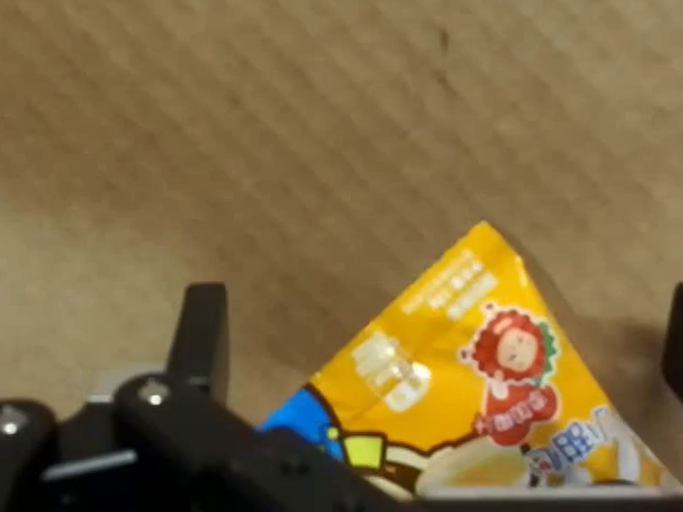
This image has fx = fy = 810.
**Question:** How far into the scene is point (520, 389), counting from the camera?
**Answer:** Measured from the camera, point (520, 389) is 163 mm away.

**Question:** What is the true 3D distance from point (520, 389) to point (13, 211)?
**Answer:** distance from point (520, 389) to point (13, 211) is roughly 113 mm

**Question:** what is distance of point (498, 30) to the camera
**Answer:** The camera depth at point (498, 30) is 164 mm.

**Question:** Could you estimate how far point (13, 211) is from the camera?
**Answer:** The depth of point (13, 211) is 175 mm.

**Question:** camera to point (682, 73) distance pls
**Answer:** Point (682, 73) appears at a camera distance of 165 mm.

**Question:** What's the camera's distance to point (481, 228)?
**Answer:** From the viewpoint of this photo, point (481, 228) is 169 mm away.

**Question:** i need the depth for point (354, 284)
**Answer:** Point (354, 284) has a depth from the camera of 176 mm.

**Question:** Please verify whether the lens is less than 400 mm from point (388, 480).
**Answer:** Yes

